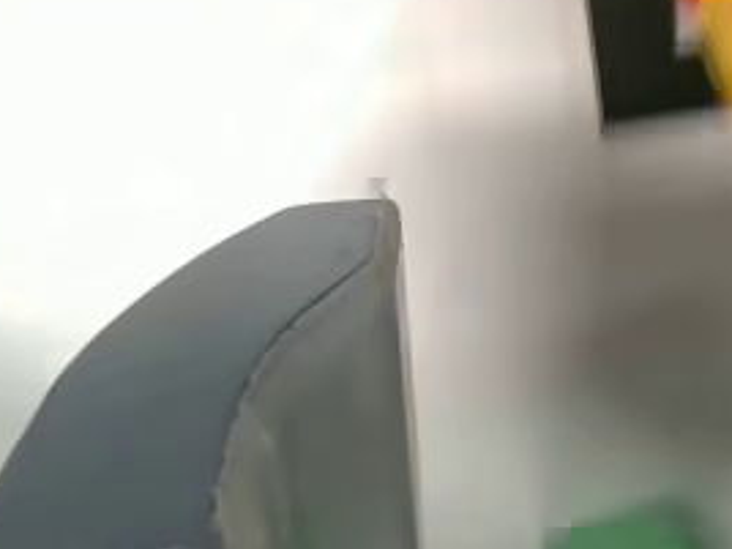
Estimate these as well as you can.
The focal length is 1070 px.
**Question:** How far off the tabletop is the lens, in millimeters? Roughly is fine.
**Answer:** 224 mm.

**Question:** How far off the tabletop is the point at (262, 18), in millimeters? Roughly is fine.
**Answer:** 0 mm.

